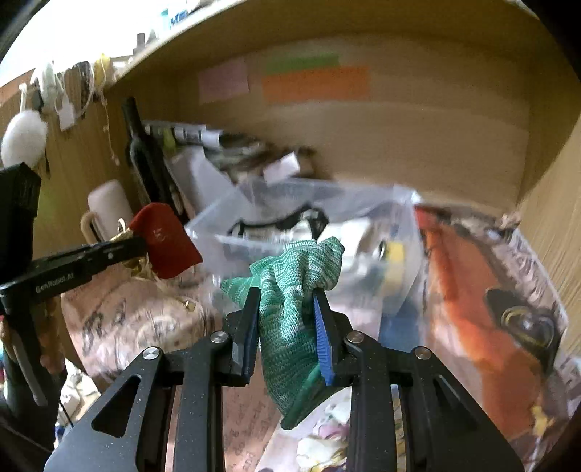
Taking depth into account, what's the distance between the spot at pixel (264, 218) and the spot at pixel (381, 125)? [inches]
10.4in
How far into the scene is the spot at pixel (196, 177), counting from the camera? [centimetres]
37.0cm
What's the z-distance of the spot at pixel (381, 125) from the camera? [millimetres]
322mm
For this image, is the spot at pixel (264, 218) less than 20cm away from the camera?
no
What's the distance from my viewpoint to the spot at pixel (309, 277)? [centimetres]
12.0cm
